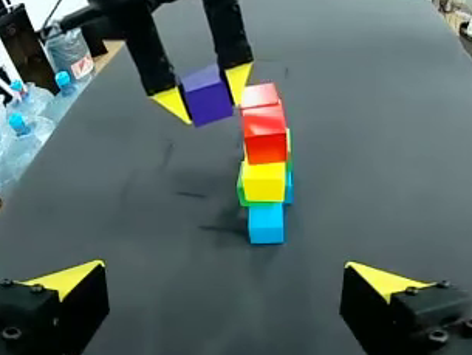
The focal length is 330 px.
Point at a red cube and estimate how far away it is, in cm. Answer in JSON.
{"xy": [263, 124], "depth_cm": 23.2}
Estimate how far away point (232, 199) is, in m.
0.334
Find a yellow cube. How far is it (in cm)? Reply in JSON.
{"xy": [263, 180], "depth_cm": 24.1}
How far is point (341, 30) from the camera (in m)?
0.556
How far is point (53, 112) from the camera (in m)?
1.237
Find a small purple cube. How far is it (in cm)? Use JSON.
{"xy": [205, 87], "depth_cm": 22.1}
